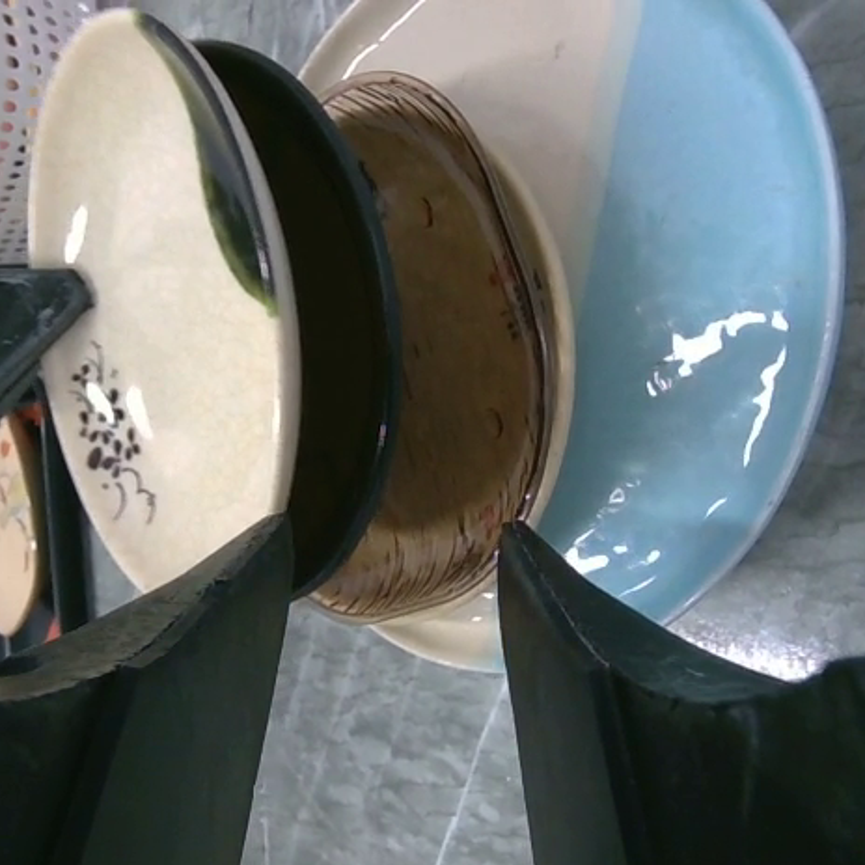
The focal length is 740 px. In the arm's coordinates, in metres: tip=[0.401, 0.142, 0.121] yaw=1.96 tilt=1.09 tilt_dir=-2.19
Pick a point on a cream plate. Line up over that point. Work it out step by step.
Cream plate: at (172, 383)
Going straight down, the gripper lands at: (571, 509)
Error right in the picture ≈ -0.092 m
Error up in the picture ≈ 0.034 m
Picture right, in the arm's axes = (cos(yaw), sin(yaw)) = (cos(1.96), sin(1.96)) = (-0.379, 0.925)
Picture up, in the arm's axes = (-sin(yaw), cos(yaw)) = (-0.925, -0.379)
Move = error right × picture right + error up × picture up = -0.092 × (-0.379, 0.925) + 0.034 × (-0.925, -0.379) = (0.003, -0.098) m
Target = tip + move = (0.401, 0.142) + (0.003, -0.098) = (0.404, 0.044) m
Length of the move = √(0.003² + (-0.098)²) = 0.098 m
Lined up to begin with (within 0.02 m)? 0.098 ≥ 0.02, so no
